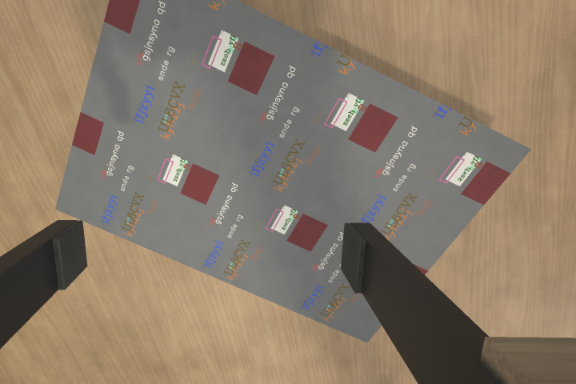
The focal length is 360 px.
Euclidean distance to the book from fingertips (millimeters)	96
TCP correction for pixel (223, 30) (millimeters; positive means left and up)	[0, 85]
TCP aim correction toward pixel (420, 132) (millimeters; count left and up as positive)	[-108, 33]
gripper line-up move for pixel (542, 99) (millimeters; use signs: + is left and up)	[-191, 50]
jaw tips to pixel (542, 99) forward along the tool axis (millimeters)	107
